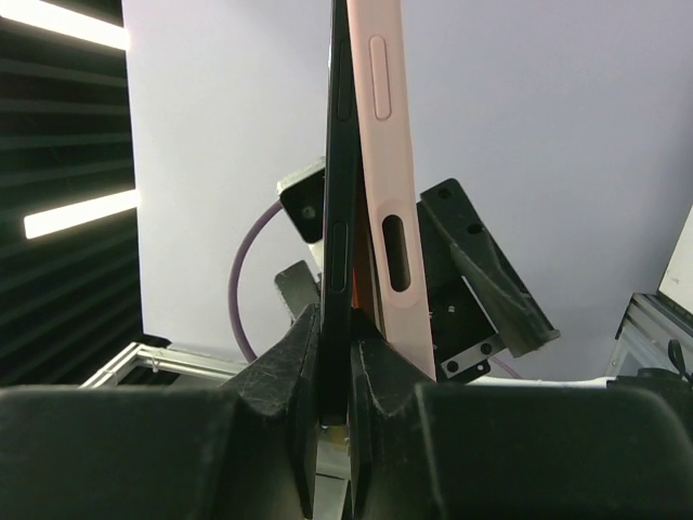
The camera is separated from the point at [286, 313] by 0.81 meters.
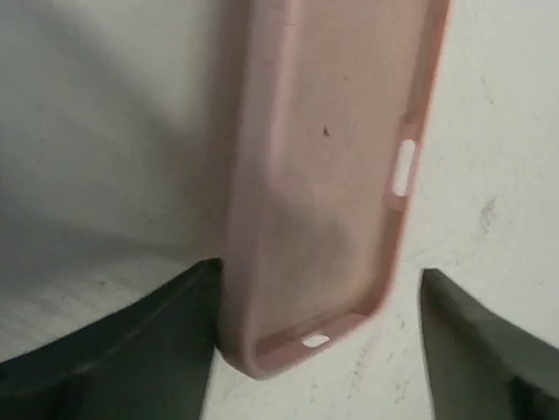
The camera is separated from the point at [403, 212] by 0.20 meters.
